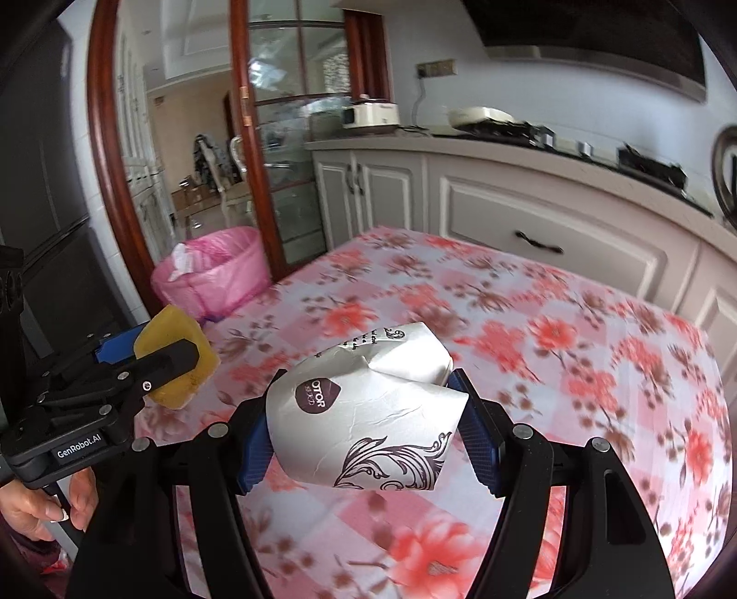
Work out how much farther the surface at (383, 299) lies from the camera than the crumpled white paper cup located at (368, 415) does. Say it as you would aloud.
Three hundred thirty millimetres.
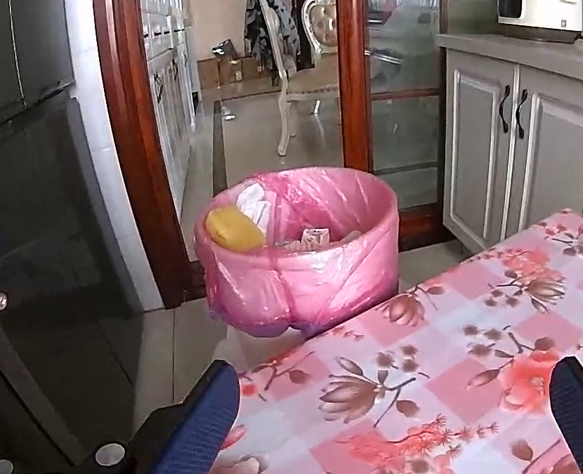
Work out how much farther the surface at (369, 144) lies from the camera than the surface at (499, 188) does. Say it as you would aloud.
Four hundred three millimetres.
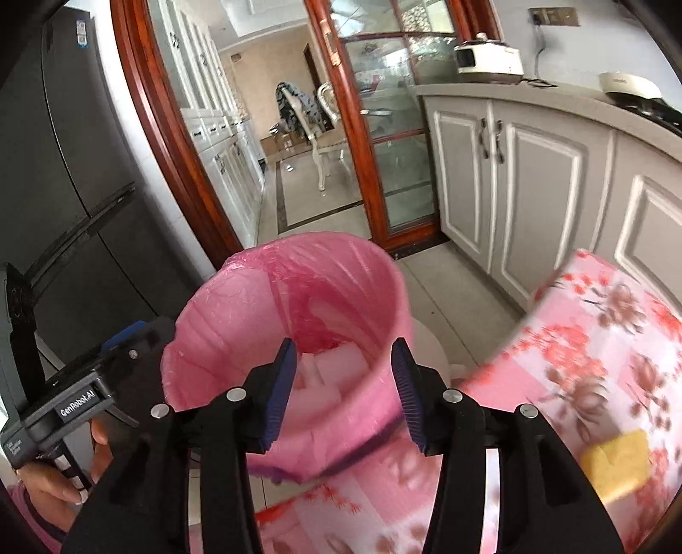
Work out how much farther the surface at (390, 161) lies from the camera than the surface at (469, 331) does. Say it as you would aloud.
Two hundred forty-five millimetres.
